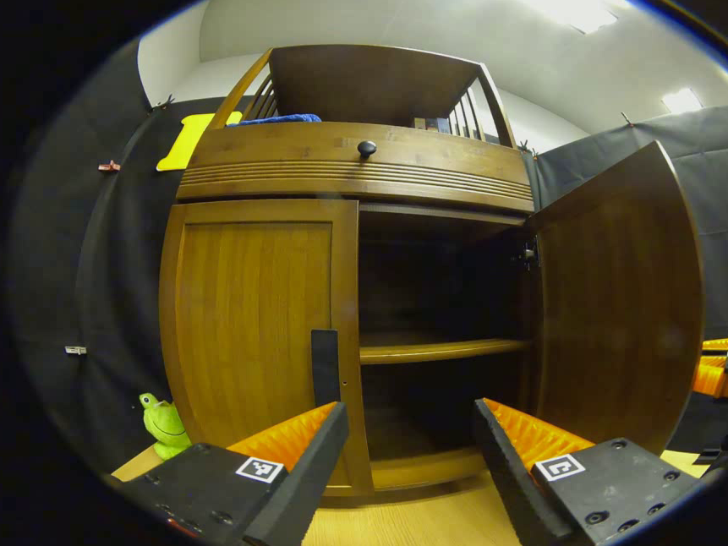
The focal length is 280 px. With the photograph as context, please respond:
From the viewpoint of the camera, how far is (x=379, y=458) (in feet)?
1.493

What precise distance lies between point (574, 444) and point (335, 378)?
259mm

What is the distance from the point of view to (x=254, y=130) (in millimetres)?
354

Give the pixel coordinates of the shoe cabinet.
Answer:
[353, 160]

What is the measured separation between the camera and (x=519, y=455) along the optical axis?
68 mm

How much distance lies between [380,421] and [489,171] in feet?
2.350

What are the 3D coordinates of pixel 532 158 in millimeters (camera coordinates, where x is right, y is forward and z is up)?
(857, 1103, 703)

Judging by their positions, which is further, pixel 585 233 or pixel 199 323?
pixel 199 323

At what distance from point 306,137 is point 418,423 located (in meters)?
0.767

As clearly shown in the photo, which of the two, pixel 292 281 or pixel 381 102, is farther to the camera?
pixel 381 102

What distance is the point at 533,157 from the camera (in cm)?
111.3

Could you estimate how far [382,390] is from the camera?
2.178 feet

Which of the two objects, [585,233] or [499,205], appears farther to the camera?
[499,205]

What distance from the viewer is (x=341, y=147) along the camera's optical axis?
35.9cm

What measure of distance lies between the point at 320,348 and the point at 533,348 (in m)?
0.316

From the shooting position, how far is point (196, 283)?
0.314 metres

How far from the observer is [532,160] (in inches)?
43.29

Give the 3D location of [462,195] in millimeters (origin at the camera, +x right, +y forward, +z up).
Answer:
(140, 360, 130)
